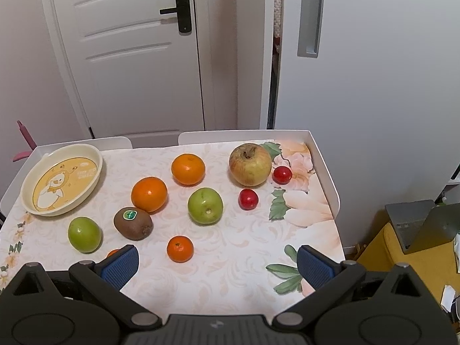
3D distance between the green apple at <204, 204> and the large apple at <250, 162> = 10.3 centimetres
lens-to-orange at <149, 192> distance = 37.5 centimetres
the green apple at <204, 204> est. width = 5.2 centimetres
